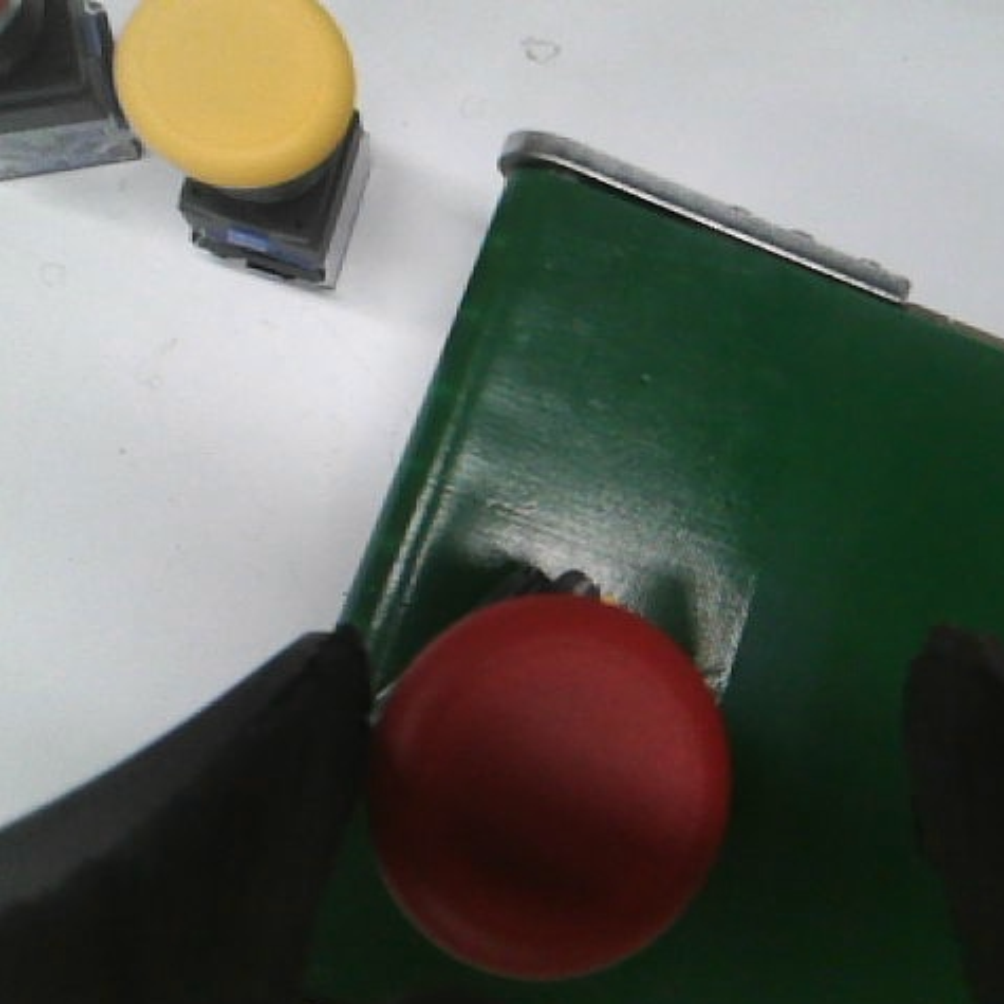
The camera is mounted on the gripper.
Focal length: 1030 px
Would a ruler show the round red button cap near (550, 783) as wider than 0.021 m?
yes
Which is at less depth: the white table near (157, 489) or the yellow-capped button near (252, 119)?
the yellow-capped button
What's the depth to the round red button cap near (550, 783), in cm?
11.4 cm
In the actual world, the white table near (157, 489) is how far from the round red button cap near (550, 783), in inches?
6.4 in
